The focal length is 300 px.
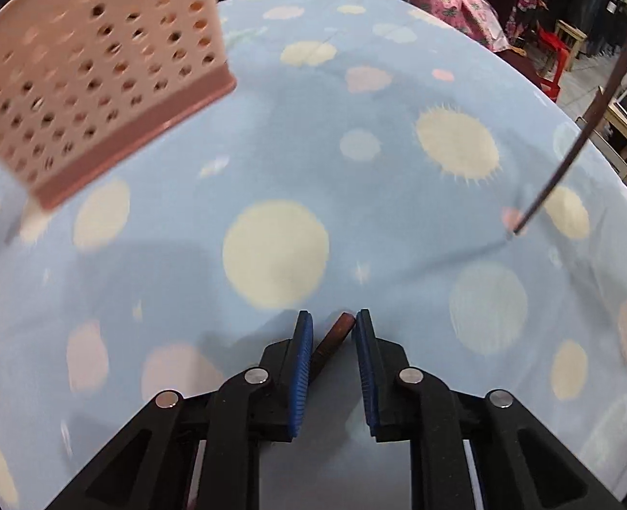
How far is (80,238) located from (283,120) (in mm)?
148

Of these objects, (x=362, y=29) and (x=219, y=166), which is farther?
(x=362, y=29)

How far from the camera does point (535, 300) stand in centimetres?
12.3

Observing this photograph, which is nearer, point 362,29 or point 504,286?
point 504,286

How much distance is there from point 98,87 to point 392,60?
8.59 inches

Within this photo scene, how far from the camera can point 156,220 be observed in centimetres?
14.5

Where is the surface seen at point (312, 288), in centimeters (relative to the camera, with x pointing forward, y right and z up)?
(13.0, -0.1, -1.5)

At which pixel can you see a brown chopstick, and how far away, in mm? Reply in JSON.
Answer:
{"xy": [332, 340], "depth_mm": 118}

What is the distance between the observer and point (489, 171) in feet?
0.51

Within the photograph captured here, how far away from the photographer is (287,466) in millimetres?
100

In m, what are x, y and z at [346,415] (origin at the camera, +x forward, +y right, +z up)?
(0.108, 0.012, -0.066)

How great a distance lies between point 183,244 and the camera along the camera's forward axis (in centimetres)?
13.9

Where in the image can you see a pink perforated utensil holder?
(90, 78)

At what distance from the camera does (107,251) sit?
138mm

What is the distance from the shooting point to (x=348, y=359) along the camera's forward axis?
118 mm

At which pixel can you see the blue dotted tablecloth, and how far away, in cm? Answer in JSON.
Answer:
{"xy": [284, 160], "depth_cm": 15.7}

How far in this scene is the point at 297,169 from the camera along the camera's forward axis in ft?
0.51

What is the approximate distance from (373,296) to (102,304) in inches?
5.43

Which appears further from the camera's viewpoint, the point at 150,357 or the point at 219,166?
the point at 219,166

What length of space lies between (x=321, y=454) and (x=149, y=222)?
14.1 centimetres
